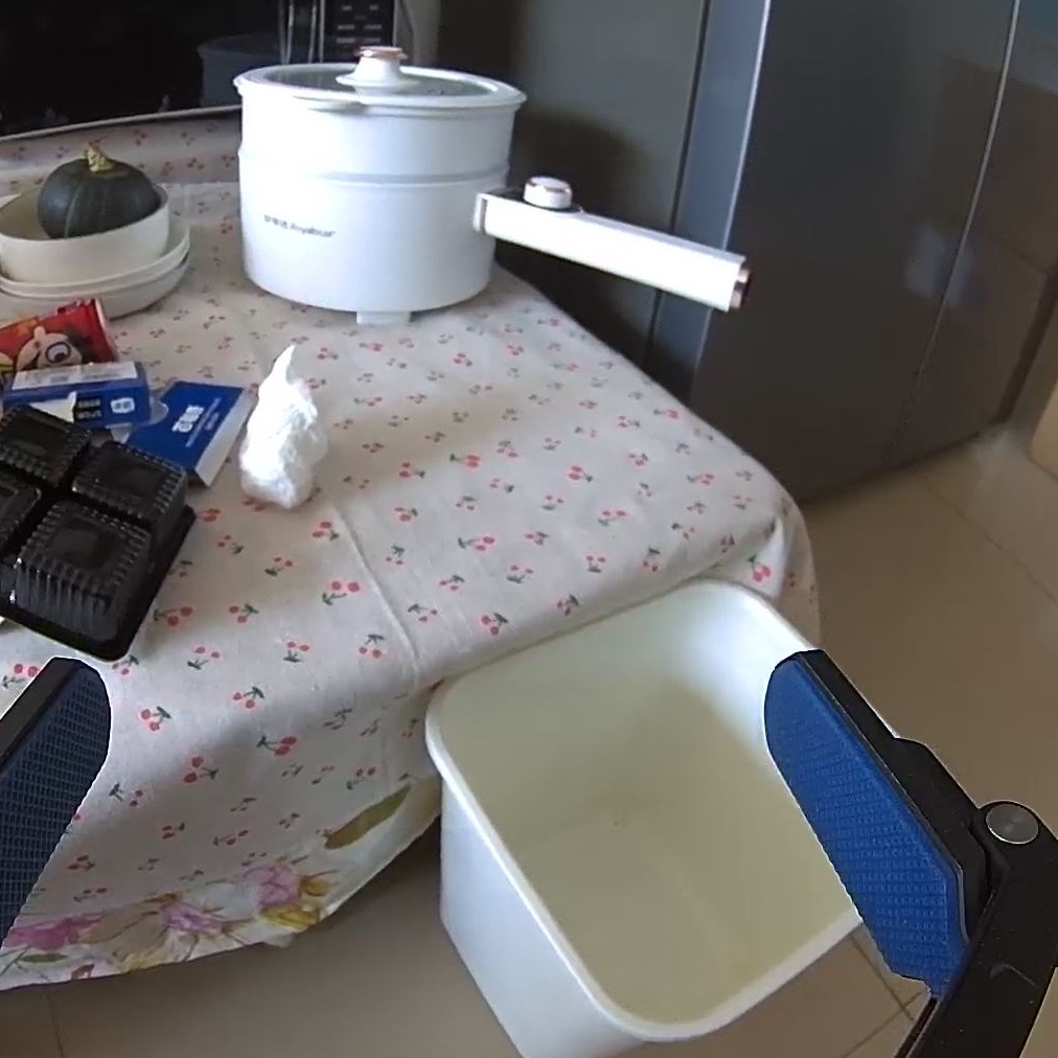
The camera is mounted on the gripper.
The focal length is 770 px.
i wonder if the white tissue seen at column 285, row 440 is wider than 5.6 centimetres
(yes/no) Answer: no
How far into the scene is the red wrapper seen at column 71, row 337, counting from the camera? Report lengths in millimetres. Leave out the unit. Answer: 456
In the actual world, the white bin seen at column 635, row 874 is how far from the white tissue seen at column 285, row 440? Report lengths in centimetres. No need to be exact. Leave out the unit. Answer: 41
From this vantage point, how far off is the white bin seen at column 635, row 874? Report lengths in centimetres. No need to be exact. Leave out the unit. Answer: 49
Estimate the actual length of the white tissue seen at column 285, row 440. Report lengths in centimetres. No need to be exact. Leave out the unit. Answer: 6
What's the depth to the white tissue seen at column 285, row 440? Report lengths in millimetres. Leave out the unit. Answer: 379
